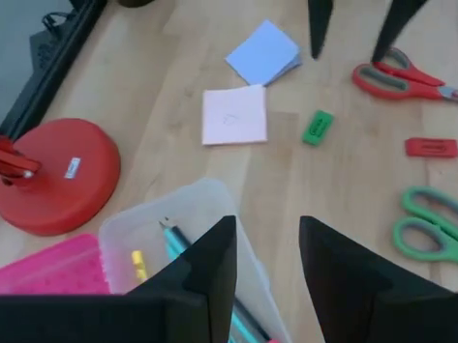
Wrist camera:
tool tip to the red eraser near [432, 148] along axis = 224 mm.
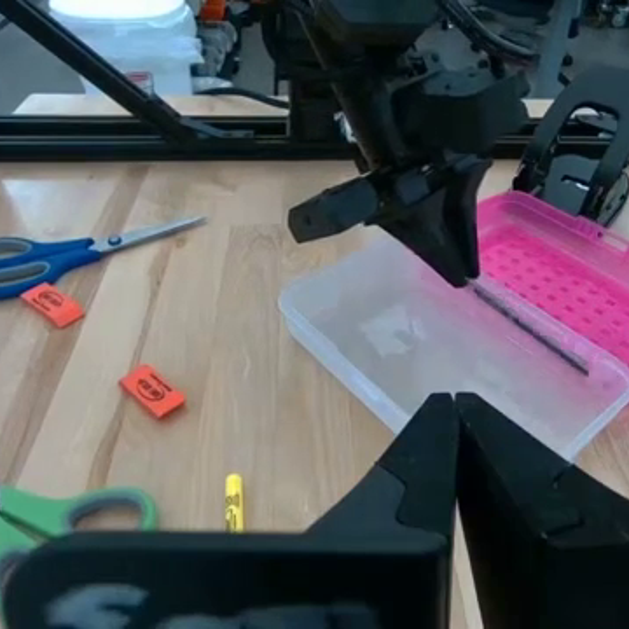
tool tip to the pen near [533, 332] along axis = 264 mm.
